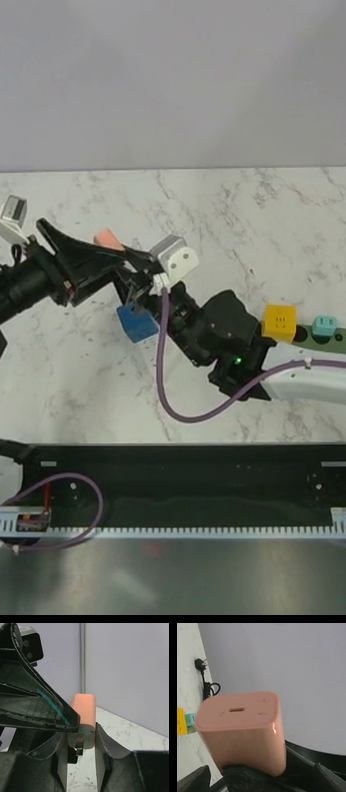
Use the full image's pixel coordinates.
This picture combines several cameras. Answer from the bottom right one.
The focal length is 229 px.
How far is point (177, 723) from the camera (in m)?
0.486
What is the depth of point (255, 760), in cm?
12.3
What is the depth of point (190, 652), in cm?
73.7
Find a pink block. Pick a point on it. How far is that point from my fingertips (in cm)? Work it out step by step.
Where the fingertips would meet: pixel (260, 768), depth ≈ 14.9 cm
Pink block: pixel (242, 730), depth ≈ 10.6 cm
Ahead = object depth - fingertip depth = 10.6 - 14.9 = -4.3 cm
Right of the fingertips ≈ -0.8 cm
Down from the fingertips ≈ -2.3 cm
Total distance = √(ahead² + right² + down²) = √((-4.3)² + (-0.8)² + (-2.3)²) = 4.9 cm
